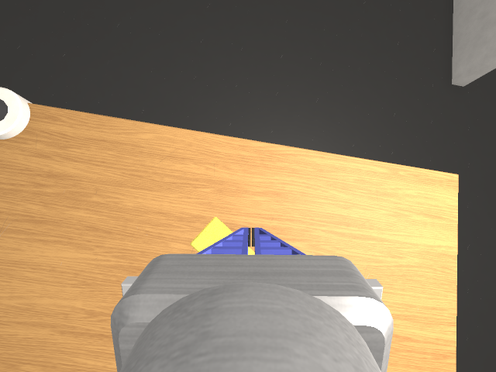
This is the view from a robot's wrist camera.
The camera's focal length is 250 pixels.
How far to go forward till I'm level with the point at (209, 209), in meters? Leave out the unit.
0.284
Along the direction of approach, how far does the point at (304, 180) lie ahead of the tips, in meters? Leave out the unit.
0.321
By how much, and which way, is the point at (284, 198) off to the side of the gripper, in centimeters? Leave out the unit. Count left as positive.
-6.1
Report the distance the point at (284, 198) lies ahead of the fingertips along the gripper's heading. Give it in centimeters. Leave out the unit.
30.5
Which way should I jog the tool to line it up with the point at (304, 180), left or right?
right
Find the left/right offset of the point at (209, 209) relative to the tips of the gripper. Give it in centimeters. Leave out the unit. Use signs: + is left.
7.7
